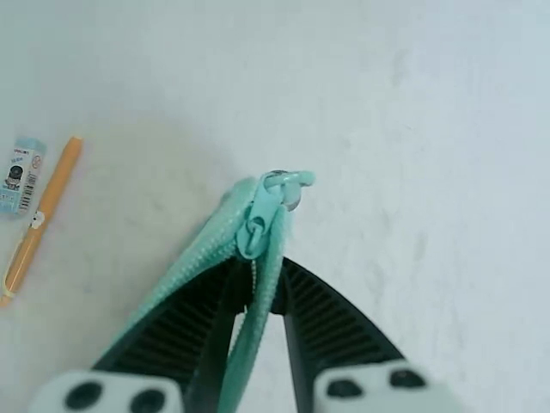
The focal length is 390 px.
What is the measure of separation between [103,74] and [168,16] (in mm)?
67

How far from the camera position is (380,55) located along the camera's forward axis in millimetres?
309

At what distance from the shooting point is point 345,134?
0.305m

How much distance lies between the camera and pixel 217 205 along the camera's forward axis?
29.7 cm

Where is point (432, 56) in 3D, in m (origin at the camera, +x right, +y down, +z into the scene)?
(0.119, -0.121, 0.312)

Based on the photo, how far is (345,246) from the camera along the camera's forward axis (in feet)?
0.991

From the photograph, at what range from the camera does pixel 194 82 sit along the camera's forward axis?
0.300 metres

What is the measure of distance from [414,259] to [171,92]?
22.8cm

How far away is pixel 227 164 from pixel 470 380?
24.8 cm

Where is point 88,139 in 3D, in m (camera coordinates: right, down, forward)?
(-0.147, -0.050, 0.293)

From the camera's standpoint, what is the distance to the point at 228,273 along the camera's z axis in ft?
0.397

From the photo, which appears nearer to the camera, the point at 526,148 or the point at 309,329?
the point at 309,329

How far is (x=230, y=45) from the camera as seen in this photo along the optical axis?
0.303 m

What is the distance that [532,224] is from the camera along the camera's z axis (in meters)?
0.307

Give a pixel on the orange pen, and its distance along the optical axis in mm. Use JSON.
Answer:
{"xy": [39, 224], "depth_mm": 279}

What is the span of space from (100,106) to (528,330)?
0.371 meters

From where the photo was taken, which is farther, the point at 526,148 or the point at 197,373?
the point at 526,148
